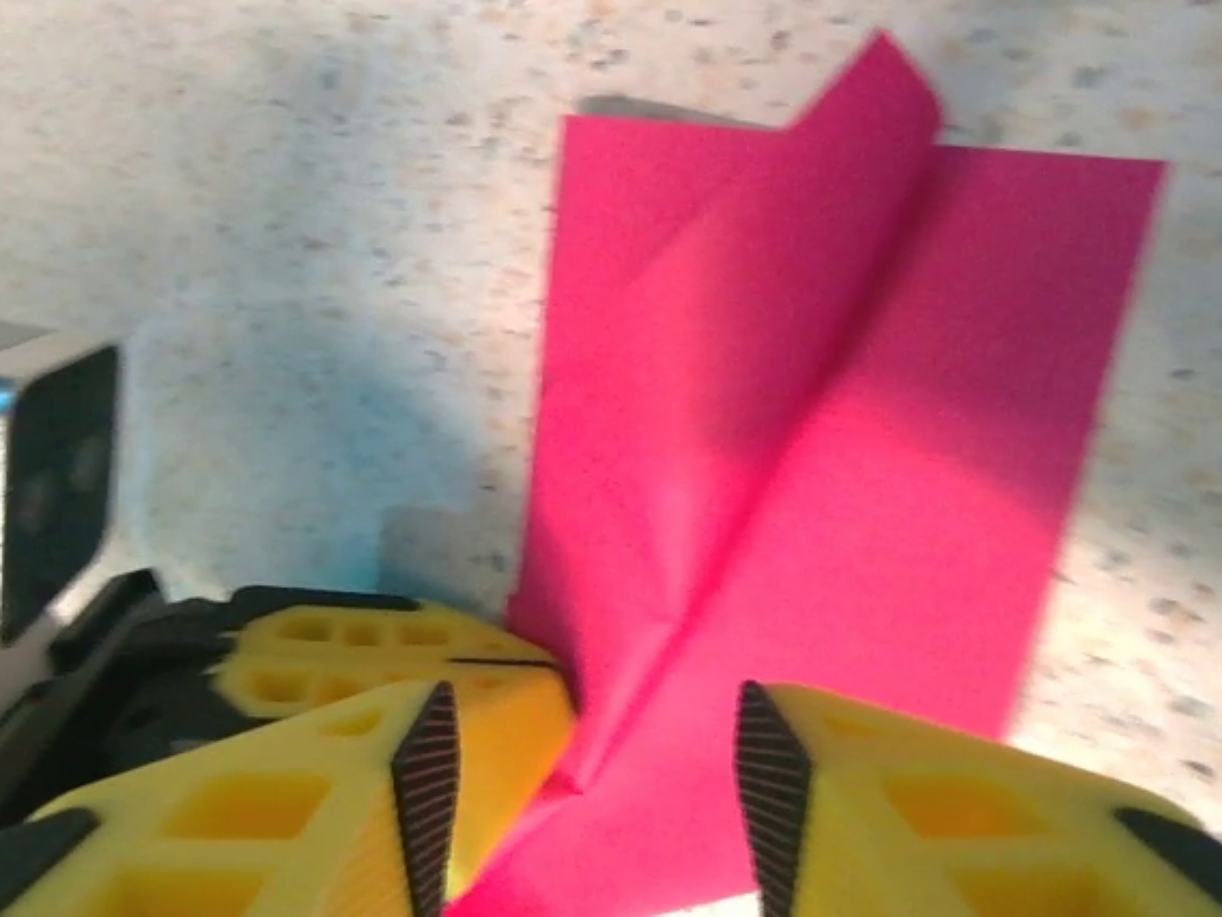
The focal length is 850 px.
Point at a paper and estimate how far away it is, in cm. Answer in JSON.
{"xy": [829, 334], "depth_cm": 12.9}
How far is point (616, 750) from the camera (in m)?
0.164
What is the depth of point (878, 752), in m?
0.071
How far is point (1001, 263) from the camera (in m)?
0.116
